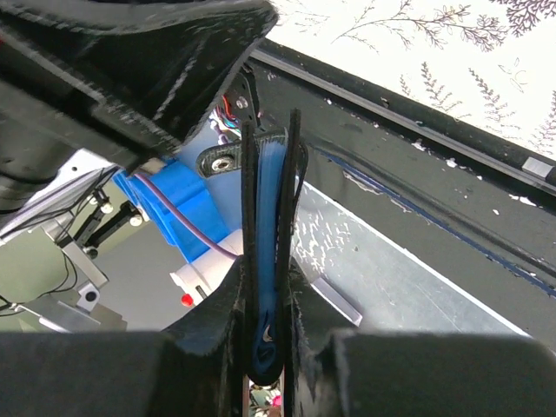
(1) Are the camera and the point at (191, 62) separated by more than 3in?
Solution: yes
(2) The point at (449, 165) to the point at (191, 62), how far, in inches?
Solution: 7.3in
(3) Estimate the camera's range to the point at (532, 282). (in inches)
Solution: 10.2in
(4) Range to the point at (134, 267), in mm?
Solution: 2508mm
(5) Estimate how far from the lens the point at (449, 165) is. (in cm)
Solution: 26.1cm
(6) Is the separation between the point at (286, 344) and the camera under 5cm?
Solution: no
